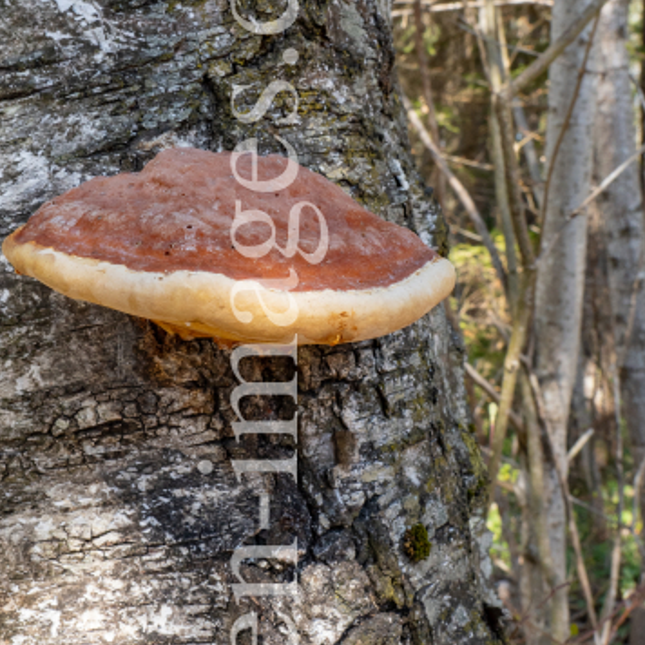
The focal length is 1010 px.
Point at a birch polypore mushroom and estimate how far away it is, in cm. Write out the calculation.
Position in the image: (231, 250)
Edges: (13, 232), (452, 279)
Apparent size = √((452 - 13)² + (279 - 232)²) = 442 px
Physical size ≈ 17.5 cm
Distance = focal length × physical size / apparent size = 1010 × 17.5 / 442 = 40.0 cm
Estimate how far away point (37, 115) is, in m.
0.452
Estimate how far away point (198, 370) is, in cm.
44.0
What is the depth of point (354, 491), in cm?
46.3
